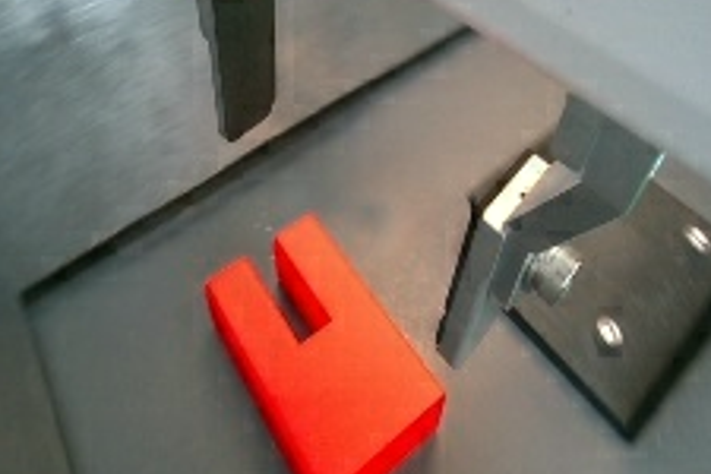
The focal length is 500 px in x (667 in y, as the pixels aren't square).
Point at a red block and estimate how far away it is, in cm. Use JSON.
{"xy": [346, 402], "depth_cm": 20.3}
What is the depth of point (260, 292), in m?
0.233
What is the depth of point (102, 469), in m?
0.219
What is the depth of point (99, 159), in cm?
27.3
